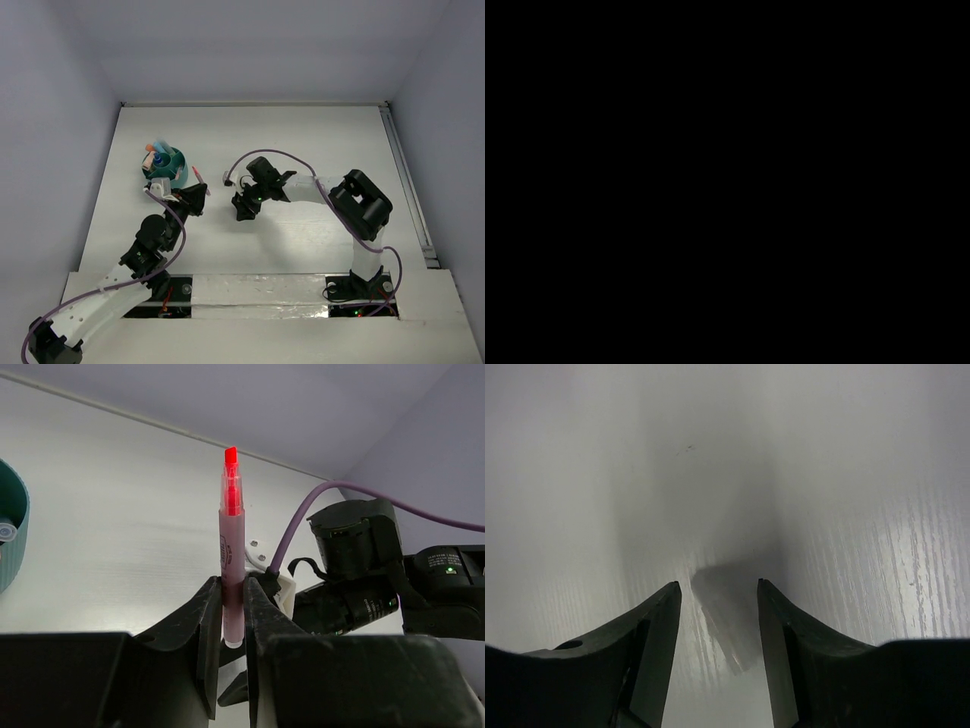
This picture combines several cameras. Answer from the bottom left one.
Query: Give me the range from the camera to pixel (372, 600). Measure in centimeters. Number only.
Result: 27.2
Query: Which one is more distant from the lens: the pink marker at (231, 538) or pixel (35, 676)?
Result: pink marker at (231, 538)
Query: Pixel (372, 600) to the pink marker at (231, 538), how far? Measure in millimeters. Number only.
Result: 199
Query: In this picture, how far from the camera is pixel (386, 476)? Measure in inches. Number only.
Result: 34.1
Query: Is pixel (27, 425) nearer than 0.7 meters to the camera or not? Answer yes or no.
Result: yes
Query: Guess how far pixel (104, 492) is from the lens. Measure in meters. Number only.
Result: 0.413
